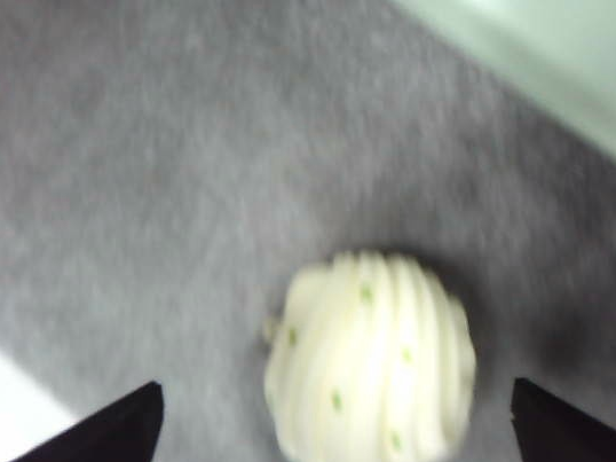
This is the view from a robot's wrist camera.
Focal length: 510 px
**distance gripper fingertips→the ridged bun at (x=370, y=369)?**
~0.6 in

